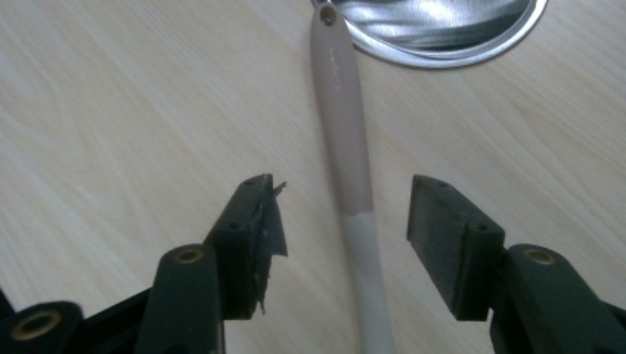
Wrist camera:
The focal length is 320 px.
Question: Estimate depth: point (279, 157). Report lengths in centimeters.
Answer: 17.0 cm

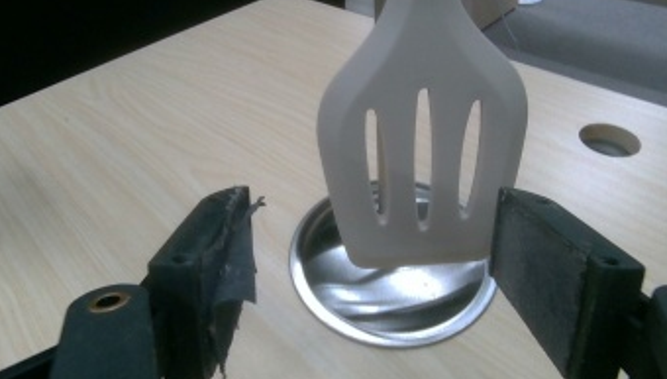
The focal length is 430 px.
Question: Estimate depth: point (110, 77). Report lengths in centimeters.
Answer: 51.9 cm

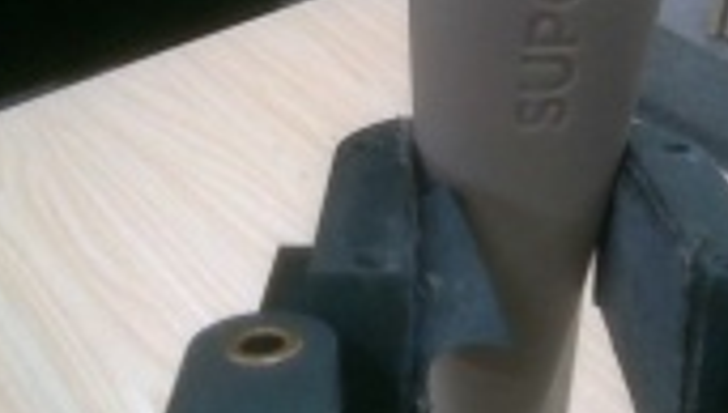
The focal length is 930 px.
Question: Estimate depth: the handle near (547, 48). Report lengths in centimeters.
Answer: 8.2 cm

